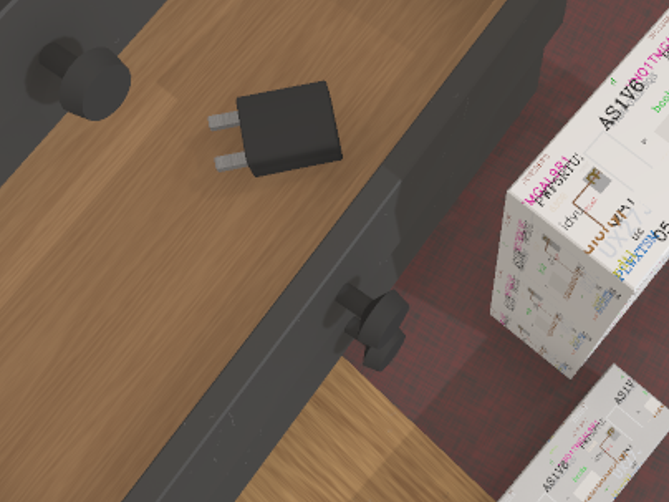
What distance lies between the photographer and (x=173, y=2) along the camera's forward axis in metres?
0.502

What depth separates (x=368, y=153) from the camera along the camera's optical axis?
464mm

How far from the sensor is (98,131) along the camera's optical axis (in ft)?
1.592

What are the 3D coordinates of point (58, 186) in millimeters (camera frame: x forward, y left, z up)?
(479, 133, 31)

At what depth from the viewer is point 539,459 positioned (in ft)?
1.544

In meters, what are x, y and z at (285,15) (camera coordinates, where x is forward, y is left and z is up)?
(0.492, 0.024, 0.122)

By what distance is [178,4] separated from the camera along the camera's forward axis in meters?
0.502

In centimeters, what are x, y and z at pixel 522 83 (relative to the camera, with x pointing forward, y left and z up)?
(51.2, -10.6, 9.5)

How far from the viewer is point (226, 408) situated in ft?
1.217

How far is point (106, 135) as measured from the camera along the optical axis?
0.484m

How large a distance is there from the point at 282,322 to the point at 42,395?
137 millimetres

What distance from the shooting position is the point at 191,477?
382mm

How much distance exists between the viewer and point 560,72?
58.0cm
